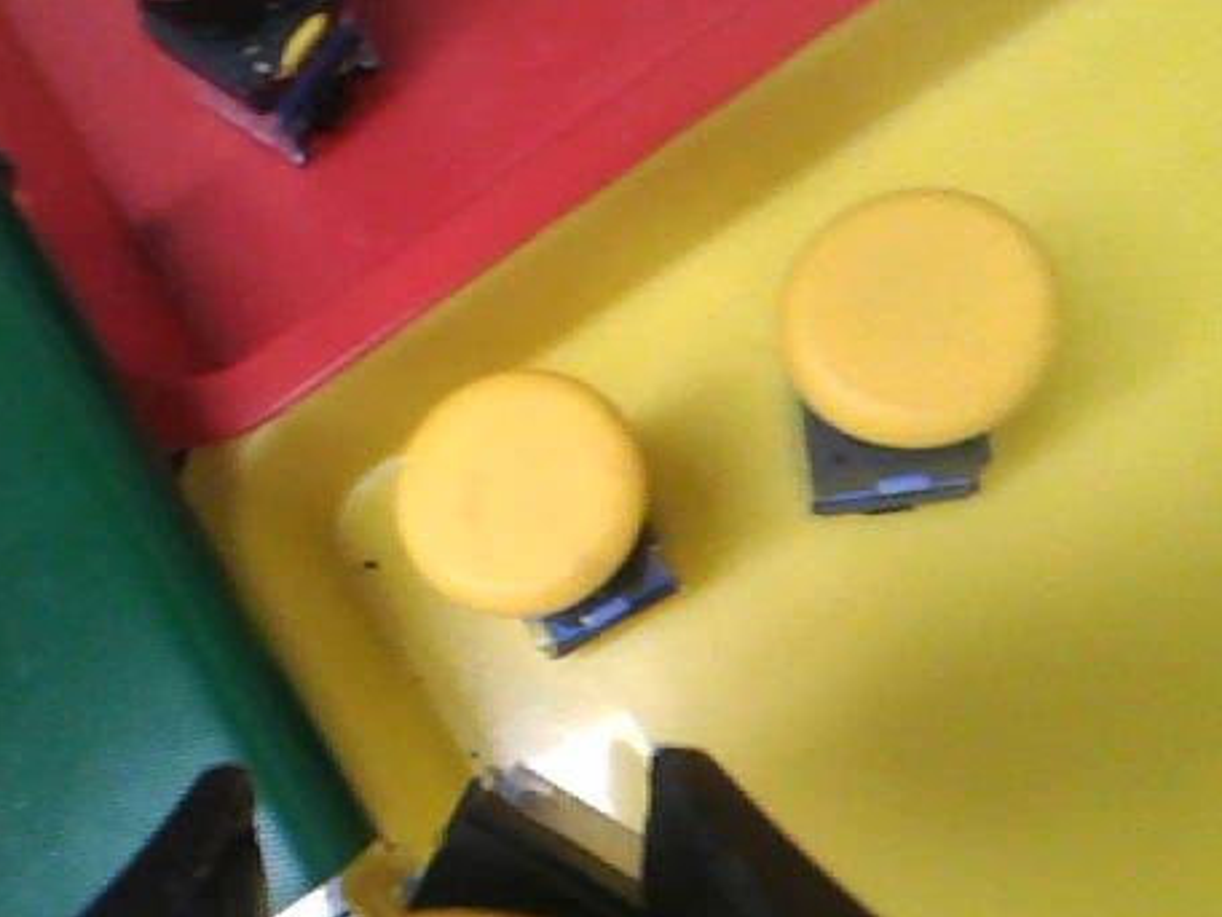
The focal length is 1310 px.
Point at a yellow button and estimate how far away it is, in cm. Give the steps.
Pixel: (917, 304)
Opposite edges: (919, 191), (919, 446)
Size in the image = 446 - 191 = 255 px
True size ≈ 3.8 cm
Distance = focal length · true size / size in the image = 1310 · 3.8 / 255 = 19.5 cm
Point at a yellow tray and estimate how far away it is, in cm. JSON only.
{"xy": [1019, 706], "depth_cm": 24.6}
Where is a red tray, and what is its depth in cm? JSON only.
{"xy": [231, 272], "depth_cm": 30.1}
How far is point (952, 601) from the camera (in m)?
0.25
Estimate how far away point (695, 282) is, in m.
0.28
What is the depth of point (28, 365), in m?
0.23
